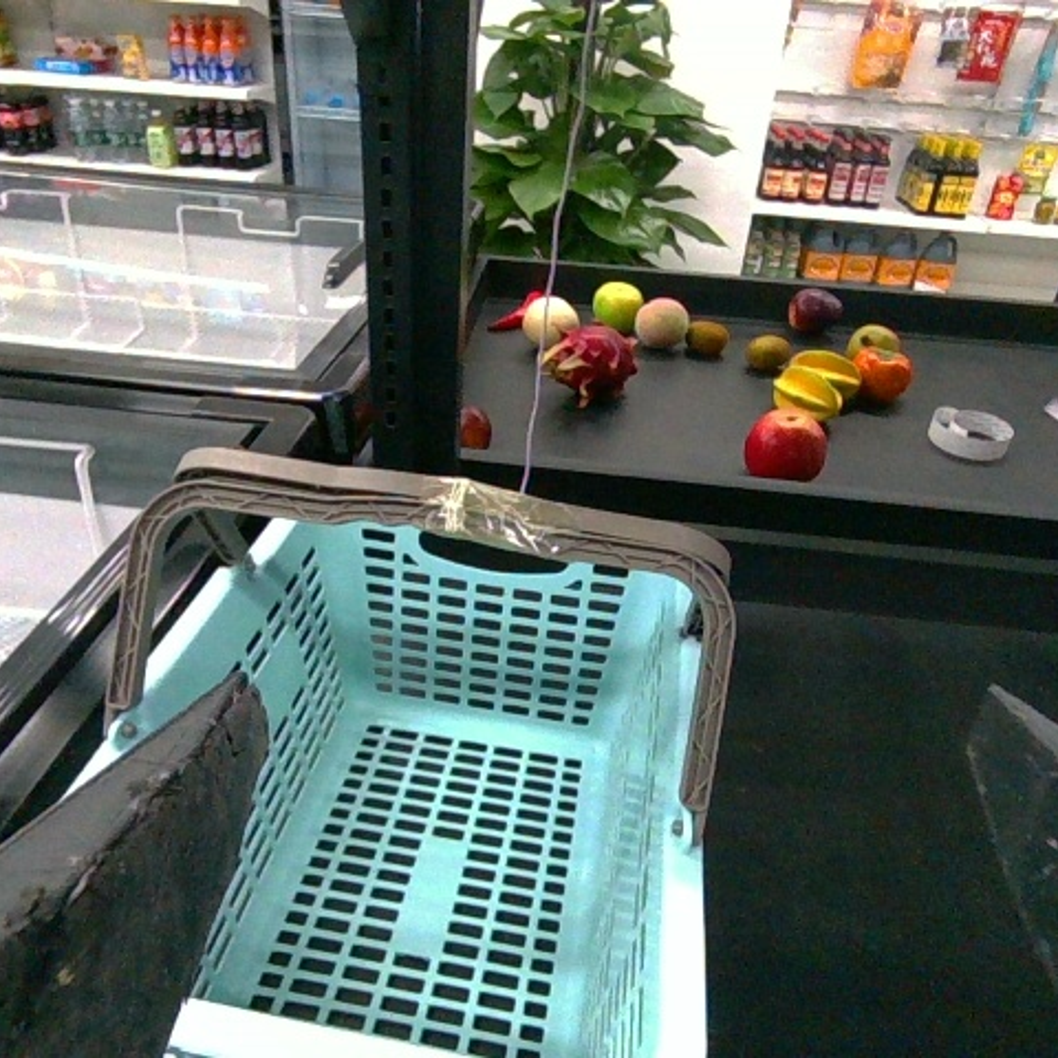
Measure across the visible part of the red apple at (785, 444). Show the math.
Real size ≈ 9.5 cm
Edge pixels: (746, 444), (827, 444)
Size in the image = 827 - 746 = 81 px
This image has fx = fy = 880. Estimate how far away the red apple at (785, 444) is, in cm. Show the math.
Distance from the camera = focal length × real size / size in the image = 880 × 9.5 / 81 = 103.2 cm
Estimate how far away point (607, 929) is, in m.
0.49
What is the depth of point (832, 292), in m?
1.52
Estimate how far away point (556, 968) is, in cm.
53.5
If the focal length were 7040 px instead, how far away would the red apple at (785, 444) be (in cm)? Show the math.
Distance from the camera = focal length × real size / size in the image = 7040 × 9.5 / 81 = 825.7 cm
